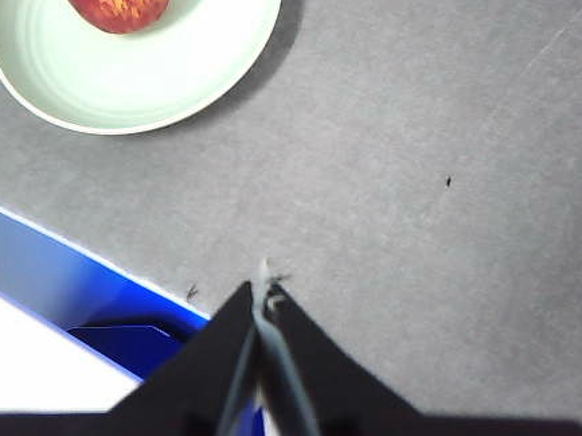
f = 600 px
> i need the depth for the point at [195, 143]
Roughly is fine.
15 in
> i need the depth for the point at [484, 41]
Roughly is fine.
15 in
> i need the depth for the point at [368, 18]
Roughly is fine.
15 in
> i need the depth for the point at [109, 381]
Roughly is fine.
14 in
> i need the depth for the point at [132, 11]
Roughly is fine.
14 in
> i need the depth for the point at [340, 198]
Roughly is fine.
14 in
